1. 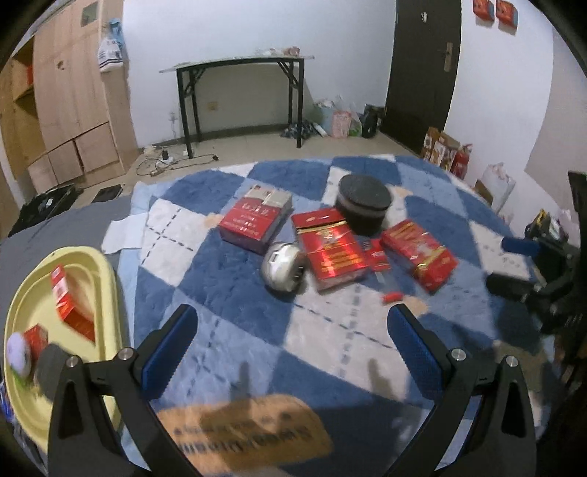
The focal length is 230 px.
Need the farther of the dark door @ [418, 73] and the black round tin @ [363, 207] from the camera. The dark door
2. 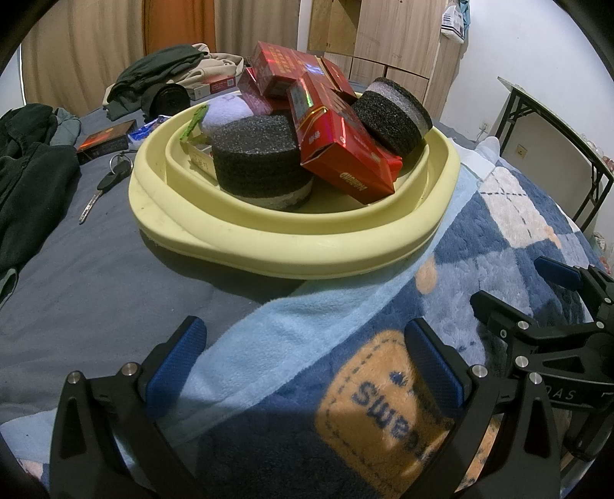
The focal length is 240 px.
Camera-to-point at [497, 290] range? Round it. 11 cm
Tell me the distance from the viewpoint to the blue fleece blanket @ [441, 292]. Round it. 11 cm
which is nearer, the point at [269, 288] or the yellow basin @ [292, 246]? The yellow basin @ [292, 246]
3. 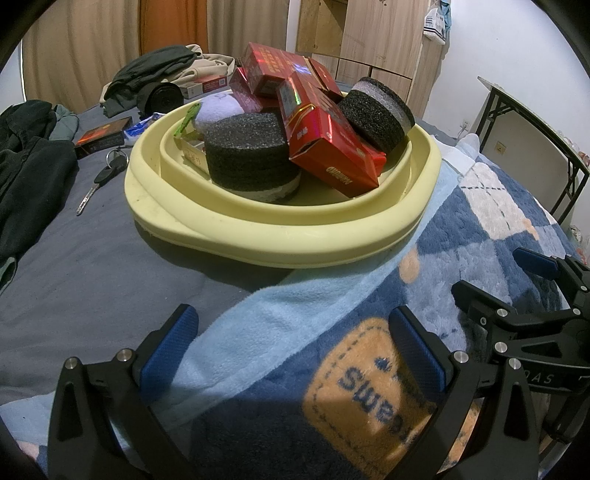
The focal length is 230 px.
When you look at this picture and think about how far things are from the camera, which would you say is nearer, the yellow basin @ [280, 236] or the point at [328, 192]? The yellow basin @ [280, 236]
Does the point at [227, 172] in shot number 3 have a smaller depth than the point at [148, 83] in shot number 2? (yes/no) Yes
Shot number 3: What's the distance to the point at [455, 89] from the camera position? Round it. 118 cm
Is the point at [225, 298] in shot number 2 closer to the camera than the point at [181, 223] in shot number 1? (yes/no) Yes
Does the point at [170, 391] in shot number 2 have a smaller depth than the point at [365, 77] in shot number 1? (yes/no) Yes
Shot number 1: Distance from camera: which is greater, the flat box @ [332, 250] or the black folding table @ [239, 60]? The black folding table
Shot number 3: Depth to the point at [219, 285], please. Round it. 11 cm
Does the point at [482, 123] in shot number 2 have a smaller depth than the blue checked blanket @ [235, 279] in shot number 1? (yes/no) No
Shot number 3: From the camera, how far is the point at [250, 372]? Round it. 8 cm
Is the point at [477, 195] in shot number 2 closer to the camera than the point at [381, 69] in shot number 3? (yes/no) Yes
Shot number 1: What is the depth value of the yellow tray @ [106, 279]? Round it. 18 cm
